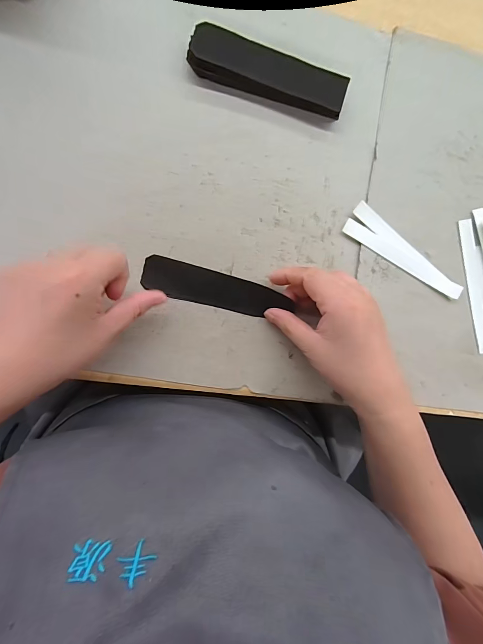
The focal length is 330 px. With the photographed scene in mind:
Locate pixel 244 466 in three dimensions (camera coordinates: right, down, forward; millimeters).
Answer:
(2, 92, 209)

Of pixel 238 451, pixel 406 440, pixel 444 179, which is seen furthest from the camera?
pixel 444 179

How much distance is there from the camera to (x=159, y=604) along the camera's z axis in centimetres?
15.0

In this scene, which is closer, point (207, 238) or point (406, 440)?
point (406, 440)

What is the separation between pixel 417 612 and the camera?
17.4 centimetres

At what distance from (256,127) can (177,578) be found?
0.34 metres

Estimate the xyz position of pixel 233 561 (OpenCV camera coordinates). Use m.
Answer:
(-0.004, 0.126, 0.173)

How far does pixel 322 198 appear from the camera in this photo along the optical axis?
319 mm

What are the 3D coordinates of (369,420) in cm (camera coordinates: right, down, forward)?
(10.1, 7.8, 25.9)

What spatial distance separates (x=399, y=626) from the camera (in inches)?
6.56

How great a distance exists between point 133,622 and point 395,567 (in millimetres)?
144

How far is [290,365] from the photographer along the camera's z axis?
1.046ft

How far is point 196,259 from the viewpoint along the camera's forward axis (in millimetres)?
302

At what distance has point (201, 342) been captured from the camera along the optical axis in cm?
30.7

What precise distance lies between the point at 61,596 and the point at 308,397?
23.5cm

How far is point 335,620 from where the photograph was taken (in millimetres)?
166

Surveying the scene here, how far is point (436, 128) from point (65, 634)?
0.46 meters

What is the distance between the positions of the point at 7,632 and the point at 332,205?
0.35m

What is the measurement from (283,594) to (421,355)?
25.8 centimetres

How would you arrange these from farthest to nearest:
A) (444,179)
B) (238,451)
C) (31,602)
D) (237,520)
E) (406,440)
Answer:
(444,179)
(406,440)
(238,451)
(237,520)
(31,602)

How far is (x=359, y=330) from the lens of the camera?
9.79 inches

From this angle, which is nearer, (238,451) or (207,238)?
(238,451)

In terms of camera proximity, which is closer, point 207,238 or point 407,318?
point 207,238
